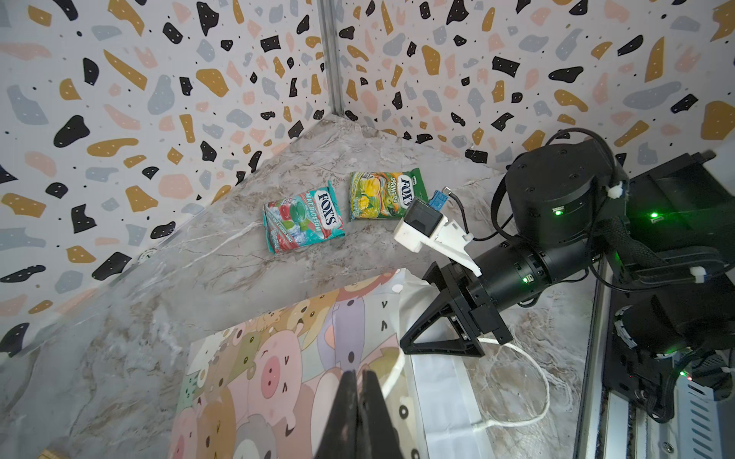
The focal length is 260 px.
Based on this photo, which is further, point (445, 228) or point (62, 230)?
point (62, 230)

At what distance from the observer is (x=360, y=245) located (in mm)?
487

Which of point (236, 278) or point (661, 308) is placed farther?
point (236, 278)

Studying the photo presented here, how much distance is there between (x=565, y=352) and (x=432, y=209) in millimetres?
307

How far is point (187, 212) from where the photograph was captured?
555 millimetres

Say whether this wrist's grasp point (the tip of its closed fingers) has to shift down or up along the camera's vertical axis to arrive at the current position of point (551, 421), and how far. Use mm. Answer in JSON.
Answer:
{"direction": "down", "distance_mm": 159}

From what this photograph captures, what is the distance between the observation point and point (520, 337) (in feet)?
1.241

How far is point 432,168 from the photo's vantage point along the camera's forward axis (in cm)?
60.7

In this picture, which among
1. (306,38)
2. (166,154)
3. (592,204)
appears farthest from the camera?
(306,38)

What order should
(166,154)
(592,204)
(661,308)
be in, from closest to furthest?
(592,204), (661,308), (166,154)

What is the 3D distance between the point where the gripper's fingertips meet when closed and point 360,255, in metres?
0.380

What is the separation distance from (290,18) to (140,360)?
0.685 meters

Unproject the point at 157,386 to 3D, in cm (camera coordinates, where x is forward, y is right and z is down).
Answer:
(35.9, -28.8, 18.9)

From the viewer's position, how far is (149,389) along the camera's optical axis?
0.358m

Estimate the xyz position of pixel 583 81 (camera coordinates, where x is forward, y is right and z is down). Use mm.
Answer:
(475, 410, -281)

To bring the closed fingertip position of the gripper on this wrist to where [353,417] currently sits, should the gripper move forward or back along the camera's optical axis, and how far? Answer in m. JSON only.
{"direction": "back", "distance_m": 0.022}

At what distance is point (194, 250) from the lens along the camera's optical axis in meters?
0.494

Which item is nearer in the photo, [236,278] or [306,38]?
[236,278]

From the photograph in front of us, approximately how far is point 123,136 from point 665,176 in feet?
2.238

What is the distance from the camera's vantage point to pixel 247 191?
584 millimetres

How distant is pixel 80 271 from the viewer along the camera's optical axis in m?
0.441

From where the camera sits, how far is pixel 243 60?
0.528 metres

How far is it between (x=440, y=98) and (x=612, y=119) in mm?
338

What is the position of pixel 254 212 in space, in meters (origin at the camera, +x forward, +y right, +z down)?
(0.548, -0.232, -0.061)

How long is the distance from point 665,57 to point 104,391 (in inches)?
38.14

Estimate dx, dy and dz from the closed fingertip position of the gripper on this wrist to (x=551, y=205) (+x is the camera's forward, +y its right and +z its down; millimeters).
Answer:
(92, 138, -76)

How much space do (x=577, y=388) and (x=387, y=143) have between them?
58.2cm
